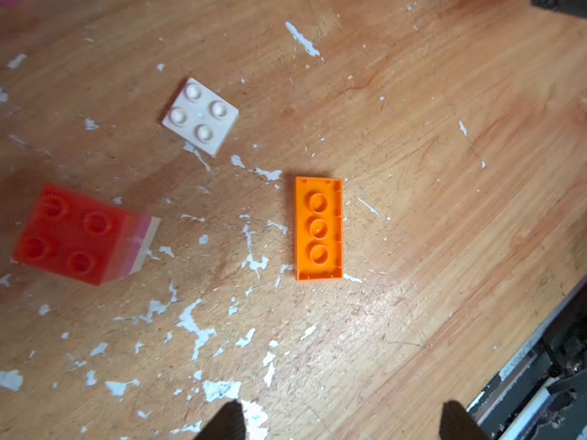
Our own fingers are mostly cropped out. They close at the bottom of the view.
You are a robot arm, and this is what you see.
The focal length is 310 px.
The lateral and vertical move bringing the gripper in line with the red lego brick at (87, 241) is 0.105 m to the left and 0.030 m up.
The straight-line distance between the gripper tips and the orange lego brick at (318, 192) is 0.135 m.
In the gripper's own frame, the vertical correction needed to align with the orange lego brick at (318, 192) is 0.022 m up.
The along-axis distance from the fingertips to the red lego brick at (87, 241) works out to 0.052 m.
